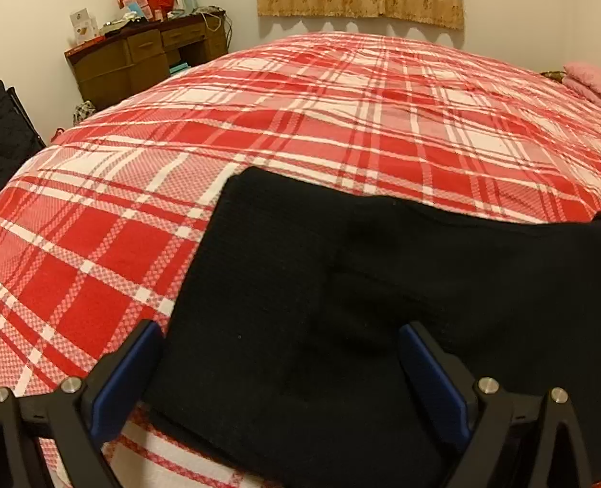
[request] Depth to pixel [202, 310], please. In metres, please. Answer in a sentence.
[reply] The camera is separated from pixel [202, 310] by 0.096 metres.
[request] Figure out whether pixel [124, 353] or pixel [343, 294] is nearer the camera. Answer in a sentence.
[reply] Between pixel [343, 294] and pixel [124, 353], the one more in the foreground is pixel [124, 353].
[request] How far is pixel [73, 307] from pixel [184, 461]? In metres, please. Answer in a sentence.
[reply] distance from pixel [73, 307] to pixel [184, 461] is roughly 0.084 metres
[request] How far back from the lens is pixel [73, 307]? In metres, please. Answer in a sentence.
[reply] In camera coordinates, pixel [73, 307] has a depth of 0.102 metres.
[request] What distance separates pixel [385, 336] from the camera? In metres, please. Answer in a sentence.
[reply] Looking through the camera, pixel [385, 336] is about 0.100 metres away.
